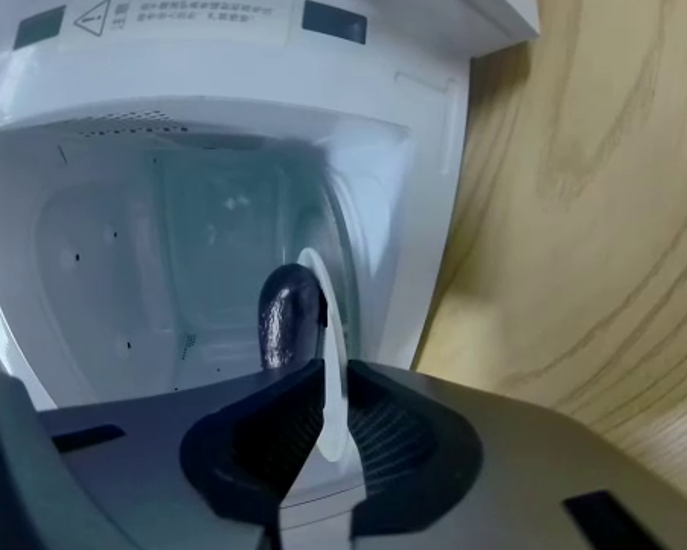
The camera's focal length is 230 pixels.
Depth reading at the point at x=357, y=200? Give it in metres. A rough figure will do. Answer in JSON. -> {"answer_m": 0.12}
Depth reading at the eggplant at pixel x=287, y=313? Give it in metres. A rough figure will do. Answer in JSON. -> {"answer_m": 0.14}
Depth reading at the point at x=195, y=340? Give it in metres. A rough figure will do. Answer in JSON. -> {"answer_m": 0.31}
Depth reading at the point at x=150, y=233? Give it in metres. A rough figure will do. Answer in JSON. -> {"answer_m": 0.22}
